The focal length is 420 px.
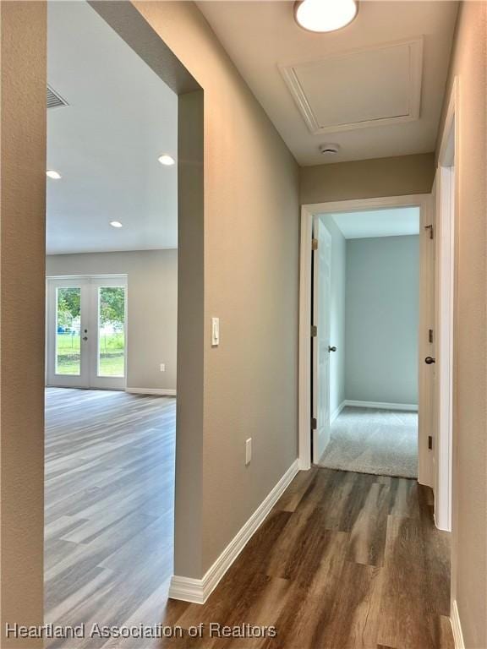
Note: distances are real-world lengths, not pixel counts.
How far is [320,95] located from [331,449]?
2947 millimetres

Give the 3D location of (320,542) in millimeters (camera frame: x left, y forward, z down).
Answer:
(-406, 2230, 1147)

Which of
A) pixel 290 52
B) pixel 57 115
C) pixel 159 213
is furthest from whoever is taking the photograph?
pixel 159 213

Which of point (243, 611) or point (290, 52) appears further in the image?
point (290, 52)

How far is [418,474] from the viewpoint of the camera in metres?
3.16

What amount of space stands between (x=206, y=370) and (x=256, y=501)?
1.07 m

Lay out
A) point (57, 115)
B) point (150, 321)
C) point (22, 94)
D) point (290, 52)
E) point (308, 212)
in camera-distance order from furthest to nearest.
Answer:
point (150, 321) > point (308, 212) > point (57, 115) > point (290, 52) > point (22, 94)

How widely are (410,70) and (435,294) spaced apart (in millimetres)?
1300

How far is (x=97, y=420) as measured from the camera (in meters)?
5.16

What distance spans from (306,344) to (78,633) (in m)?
2.36

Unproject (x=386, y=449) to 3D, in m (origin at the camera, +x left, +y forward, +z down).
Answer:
(-1.34, 3.98, 1.18)

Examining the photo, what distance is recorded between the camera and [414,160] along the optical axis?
10.3 feet

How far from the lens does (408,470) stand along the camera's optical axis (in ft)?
11.1

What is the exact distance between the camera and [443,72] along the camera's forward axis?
2.10 m

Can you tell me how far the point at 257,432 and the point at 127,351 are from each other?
17.5 ft

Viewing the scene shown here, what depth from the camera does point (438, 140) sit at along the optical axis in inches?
106

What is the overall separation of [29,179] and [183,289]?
0.91 meters

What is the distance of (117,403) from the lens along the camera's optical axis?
632 cm

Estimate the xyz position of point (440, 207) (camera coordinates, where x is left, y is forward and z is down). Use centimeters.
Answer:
(-113, 242, -67)

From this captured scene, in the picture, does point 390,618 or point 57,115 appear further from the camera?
point 57,115

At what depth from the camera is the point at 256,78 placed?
2.19m

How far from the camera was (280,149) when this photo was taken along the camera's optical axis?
287 cm

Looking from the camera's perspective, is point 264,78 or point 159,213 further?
point 159,213
